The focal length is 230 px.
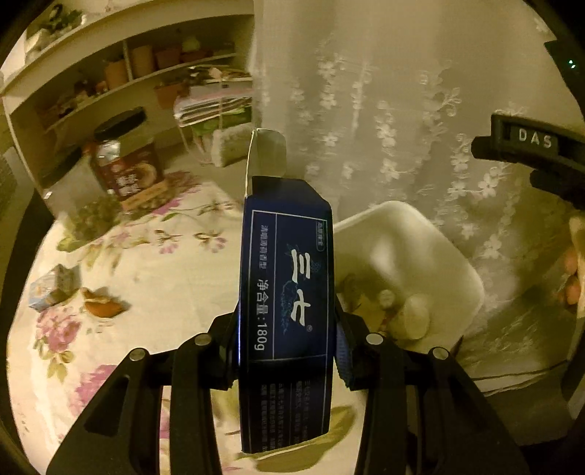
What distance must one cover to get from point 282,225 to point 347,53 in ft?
1.369

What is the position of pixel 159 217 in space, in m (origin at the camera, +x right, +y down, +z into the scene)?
(-0.205, -0.038, 0.318)

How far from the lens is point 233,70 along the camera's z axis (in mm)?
671

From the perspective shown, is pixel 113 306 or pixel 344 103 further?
pixel 344 103

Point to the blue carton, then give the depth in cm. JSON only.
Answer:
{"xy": [287, 292], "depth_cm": 8.6}

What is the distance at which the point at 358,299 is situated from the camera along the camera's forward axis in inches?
16.51

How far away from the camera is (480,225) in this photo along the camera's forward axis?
0.286 meters

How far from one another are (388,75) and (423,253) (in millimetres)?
291

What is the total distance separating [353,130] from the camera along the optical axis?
345mm

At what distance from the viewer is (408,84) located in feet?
0.689

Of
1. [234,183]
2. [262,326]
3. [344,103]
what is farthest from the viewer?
[234,183]

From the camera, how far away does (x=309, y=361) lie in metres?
0.083

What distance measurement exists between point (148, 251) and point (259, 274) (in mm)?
269

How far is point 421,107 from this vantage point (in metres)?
0.219

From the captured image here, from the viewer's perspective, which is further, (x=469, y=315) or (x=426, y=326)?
(x=426, y=326)

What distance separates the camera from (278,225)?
0.294ft

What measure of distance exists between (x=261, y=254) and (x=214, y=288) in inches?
7.33

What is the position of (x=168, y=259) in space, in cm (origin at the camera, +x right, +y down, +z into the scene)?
(-16.0, 2.4, 27.1)
